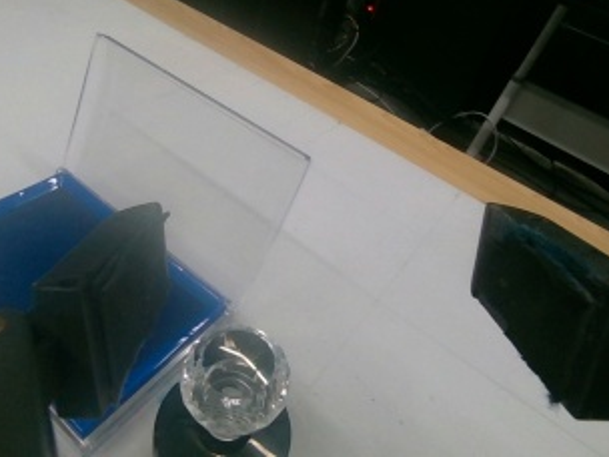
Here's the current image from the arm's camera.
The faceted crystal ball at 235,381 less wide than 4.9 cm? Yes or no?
yes

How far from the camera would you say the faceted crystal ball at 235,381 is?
around 134 mm

